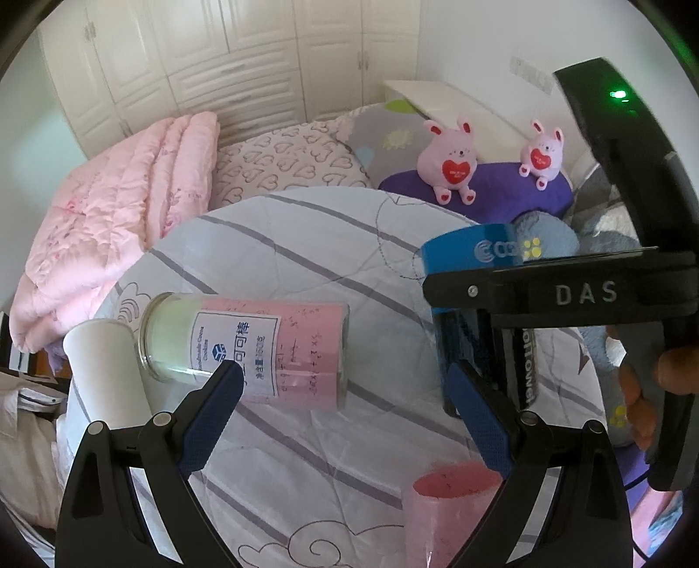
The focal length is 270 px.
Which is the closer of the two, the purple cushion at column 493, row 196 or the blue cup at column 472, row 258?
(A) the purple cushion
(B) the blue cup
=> B
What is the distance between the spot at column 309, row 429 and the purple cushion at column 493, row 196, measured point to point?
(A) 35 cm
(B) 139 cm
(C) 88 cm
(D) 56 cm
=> D
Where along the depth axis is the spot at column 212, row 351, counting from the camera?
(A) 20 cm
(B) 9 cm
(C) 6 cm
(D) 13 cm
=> D
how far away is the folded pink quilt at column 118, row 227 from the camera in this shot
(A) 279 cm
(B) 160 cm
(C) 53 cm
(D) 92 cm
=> C
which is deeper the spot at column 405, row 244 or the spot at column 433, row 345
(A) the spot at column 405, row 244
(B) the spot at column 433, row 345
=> A
